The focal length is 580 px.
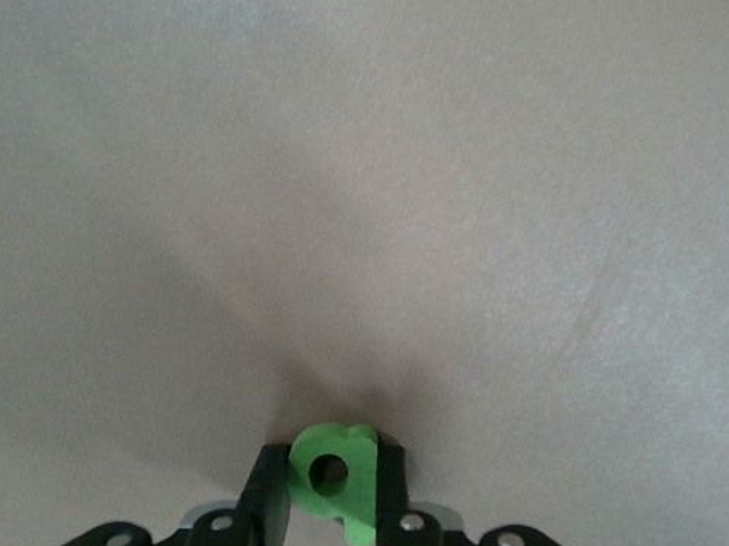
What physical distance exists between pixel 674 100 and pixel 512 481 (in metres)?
0.105

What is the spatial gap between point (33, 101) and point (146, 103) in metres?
0.028

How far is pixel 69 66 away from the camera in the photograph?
139mm

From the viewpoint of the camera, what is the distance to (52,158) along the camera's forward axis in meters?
0.142

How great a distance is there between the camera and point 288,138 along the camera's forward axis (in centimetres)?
14.1

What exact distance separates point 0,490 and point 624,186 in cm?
18.3

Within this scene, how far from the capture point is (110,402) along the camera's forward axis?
5.96 inches

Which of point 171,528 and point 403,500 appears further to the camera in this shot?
point 171,528

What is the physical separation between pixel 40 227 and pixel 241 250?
51 mm

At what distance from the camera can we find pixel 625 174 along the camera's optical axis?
0.141 m

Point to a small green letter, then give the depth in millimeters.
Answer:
(334, 475), 152 millimeters

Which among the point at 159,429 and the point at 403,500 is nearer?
the point at 403,500

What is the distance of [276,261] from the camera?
0.146 meters

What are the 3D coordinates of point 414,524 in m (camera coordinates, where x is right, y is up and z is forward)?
(0.010, -0.052, 0.117)

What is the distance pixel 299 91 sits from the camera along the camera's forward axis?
139mm

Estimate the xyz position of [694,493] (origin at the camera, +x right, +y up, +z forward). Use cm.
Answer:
(9.0, -6.0, 15.4)

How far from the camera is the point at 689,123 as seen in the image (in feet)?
0.457
